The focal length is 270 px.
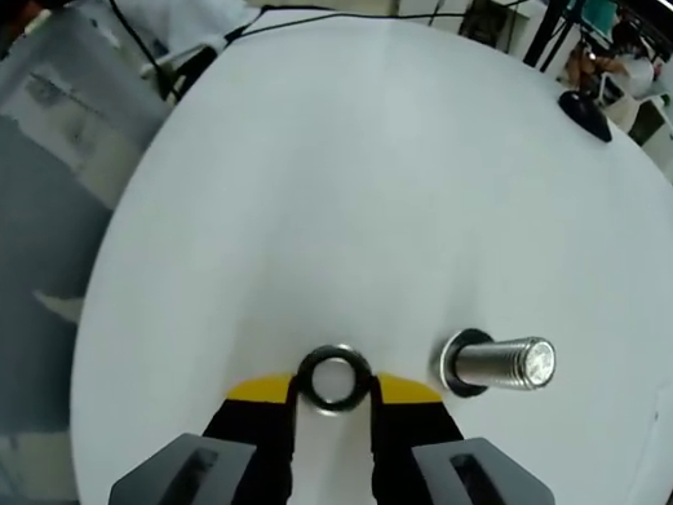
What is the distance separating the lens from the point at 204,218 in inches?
5.92

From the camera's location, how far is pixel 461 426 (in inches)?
4.48

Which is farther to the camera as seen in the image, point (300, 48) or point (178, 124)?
point (300, 48)

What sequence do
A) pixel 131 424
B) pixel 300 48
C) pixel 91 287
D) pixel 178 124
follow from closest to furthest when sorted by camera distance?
pixel 131 424
pixel 91 287
pixel 178 124
pixel 300 48

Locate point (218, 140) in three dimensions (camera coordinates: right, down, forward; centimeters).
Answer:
(-8.4, -8.1, 17.3)

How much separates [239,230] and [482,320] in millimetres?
146

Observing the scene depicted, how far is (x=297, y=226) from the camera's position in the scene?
15.0 cm

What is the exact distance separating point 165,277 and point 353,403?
0.12m

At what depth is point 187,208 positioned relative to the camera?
153mm

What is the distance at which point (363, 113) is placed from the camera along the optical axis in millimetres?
184

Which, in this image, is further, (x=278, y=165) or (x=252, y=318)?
(x=278, y=165)

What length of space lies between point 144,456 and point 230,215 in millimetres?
162

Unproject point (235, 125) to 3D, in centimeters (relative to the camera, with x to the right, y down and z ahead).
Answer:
(-7.4, -9.4, 17.8)

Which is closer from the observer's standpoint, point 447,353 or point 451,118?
point 447,353

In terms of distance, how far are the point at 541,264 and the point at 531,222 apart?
3.1 cm

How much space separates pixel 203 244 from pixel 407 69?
0.765 ft

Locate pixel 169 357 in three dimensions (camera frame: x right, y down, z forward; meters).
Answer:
(-0.090, 0.057, 0.121)

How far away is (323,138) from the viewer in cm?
17.3

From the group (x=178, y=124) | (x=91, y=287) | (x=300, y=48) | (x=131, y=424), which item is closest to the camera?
(x=131, y=424)

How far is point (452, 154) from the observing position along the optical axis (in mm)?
174

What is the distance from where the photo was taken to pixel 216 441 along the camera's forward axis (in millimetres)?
55

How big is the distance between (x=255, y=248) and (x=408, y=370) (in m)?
0.10

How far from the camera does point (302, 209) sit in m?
0.15
